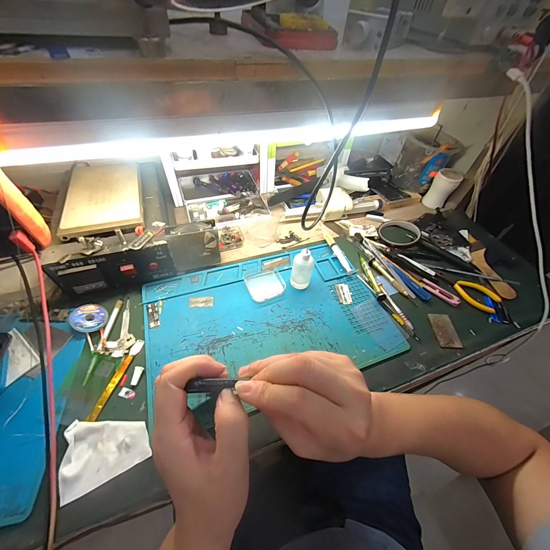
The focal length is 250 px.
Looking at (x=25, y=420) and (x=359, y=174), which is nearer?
(x=25, y=420)

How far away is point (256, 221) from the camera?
537mm

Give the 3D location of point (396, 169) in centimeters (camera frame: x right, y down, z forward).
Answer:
(31.3, -27.3, 64.2)

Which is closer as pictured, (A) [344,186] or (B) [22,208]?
(B) [22,208]

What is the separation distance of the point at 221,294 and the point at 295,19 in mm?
380

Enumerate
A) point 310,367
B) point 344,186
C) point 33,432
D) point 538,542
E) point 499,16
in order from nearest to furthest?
point 310,367 → point 538,542 → point 33,432 → point 499,16 → point 344,186

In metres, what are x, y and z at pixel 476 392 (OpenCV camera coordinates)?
(0.913, 0.532, 1.110)

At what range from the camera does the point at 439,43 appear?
0.385m

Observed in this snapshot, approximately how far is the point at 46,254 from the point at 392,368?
51.8 cm

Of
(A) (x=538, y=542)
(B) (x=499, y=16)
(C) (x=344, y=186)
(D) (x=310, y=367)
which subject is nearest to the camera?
(D) (x=310, y=367)

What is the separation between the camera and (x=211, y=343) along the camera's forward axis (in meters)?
0.370

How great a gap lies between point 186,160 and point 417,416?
1.848 ft

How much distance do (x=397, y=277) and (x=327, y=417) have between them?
37.0 centimetres

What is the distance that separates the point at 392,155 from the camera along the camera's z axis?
2.360 ft

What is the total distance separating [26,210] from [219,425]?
0.969ft

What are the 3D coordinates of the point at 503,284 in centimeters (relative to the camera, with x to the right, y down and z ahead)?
(42.5, 1.7, 45.9)

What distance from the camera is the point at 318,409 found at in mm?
160

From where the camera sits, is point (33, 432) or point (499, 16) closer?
point (33, 432)

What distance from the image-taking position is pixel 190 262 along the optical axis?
0.439m

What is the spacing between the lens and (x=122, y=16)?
216mm

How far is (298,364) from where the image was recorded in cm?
17.2

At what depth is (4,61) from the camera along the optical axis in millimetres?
201

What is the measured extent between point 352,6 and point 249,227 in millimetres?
371
